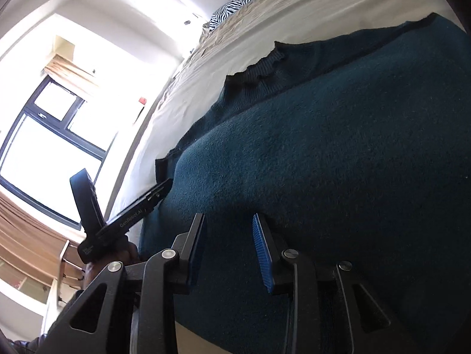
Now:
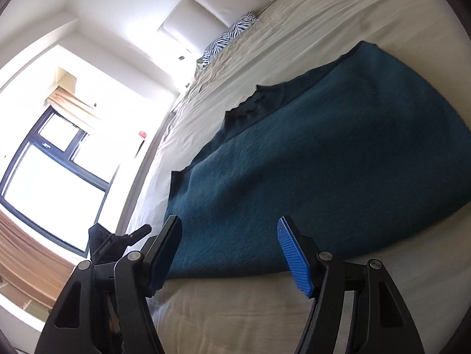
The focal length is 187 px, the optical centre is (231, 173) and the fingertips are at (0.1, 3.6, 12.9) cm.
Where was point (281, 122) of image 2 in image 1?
[315, 101]
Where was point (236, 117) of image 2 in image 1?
[241, 85]
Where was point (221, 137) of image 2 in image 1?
[218, 111]
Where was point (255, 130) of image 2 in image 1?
[271, 108]
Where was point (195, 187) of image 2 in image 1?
[178, 183]
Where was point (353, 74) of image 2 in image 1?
[436, 50]
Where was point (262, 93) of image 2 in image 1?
[284, 53]
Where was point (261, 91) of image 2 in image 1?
[282, 51]
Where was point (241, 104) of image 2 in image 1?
[251, 67]
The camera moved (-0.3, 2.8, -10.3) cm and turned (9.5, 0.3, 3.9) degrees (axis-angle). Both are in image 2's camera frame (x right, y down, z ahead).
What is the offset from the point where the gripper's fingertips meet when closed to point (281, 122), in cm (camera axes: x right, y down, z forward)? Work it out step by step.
Match in image 1: (315, 101)
Lens distortion: too large to triangulate
Depth ≈ 22.4 cm
Right of the camera ≈ 6.4 cm
Down from the camera ≈ -6.4 cm
From the fingertips = (right, down, depth) - fingertips = (6.4, -6.4, 22.4) - (0.1, 3.6, 12.9) = (6.3, -10.0, 9.5) cm
Between the fingers? no
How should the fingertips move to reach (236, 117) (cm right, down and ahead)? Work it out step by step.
Match in image 1: (241, 85)
Lens distortion: small
With the camera's turn undone = (241, 85) rotated by (-9.5, -0.3, -3.9) degrees = (235, 120)
Parallax in y = 120 - 117 = 3 px, too small to triangulate
Depth ≈ 31.3 cm
Right of the camera ≈ 0.9 cm
Down from the camera ≈ -9.6 cm
From the fingertips = (right, down, depth) - fingertips = (0.9, -9.6, 31.3) - (0.1, 3.6, 12.9) = (0.8, -13.2, 18.4) cm
Between the fingers? no
